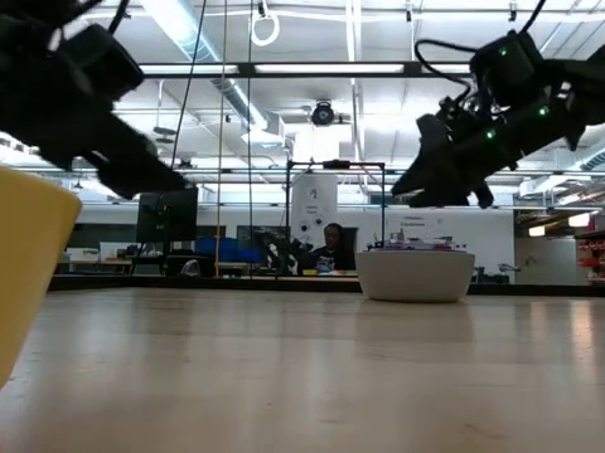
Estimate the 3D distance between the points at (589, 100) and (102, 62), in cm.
46.1
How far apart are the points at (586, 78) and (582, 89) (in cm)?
1.3
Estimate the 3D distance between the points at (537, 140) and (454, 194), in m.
0.12
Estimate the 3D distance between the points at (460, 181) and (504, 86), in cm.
12.9
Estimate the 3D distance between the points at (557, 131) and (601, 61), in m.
0.08
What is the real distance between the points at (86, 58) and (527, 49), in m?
0.44
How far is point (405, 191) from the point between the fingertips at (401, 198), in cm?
3.7
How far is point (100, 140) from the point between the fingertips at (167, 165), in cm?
5.0
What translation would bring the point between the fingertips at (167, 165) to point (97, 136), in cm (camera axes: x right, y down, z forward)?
-2.8, -1.3, -4.2
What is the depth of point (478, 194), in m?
0.58
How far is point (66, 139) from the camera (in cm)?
27.8
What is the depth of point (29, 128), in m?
0.27
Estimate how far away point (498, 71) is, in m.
0.47
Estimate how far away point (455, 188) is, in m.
0.54
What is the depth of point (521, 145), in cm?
45.7
